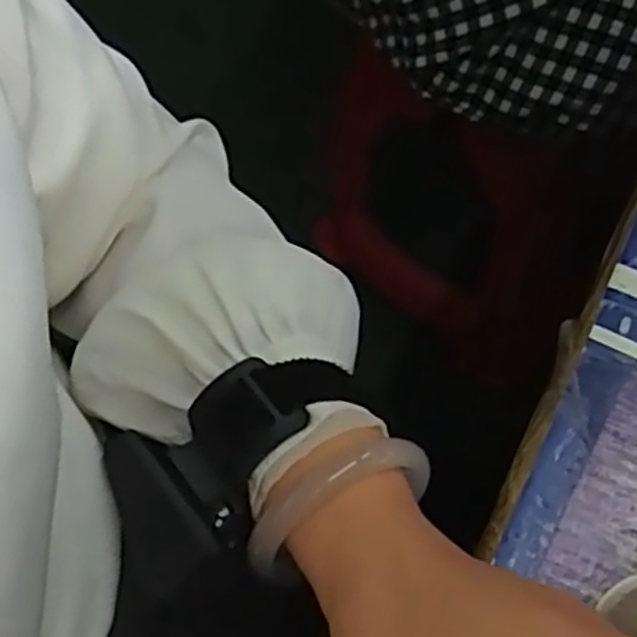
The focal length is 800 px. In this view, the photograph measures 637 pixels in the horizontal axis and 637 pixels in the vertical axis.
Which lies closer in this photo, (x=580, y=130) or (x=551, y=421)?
(x=551, y=421)

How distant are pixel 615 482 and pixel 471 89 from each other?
39.6 centimetres

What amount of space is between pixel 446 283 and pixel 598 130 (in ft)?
1.02

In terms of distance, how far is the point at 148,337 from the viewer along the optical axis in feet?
0.98

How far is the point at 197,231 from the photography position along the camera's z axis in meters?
0.31

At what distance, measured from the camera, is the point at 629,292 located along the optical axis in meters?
0.32

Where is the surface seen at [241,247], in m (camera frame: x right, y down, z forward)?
(-0.027, -0.025, 0.308)

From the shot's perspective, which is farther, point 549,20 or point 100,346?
point 549,20

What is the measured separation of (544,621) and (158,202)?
20.5cm

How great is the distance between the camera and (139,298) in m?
0.30

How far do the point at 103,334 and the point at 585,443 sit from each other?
0.19 m

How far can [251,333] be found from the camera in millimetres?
289

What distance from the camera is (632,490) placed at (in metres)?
0.28

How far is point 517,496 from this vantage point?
0.28 meters

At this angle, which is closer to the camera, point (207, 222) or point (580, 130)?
point (207, 222)

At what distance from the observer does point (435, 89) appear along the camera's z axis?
61.7 centimetres

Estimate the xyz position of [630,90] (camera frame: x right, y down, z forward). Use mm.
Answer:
(227, -162, 575)

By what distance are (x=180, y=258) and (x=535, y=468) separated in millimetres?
153

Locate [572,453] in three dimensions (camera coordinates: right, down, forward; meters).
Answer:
(0.097, 0.051, 0.289)

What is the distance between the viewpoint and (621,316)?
315 mm

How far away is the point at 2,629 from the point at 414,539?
12.0 centimetres
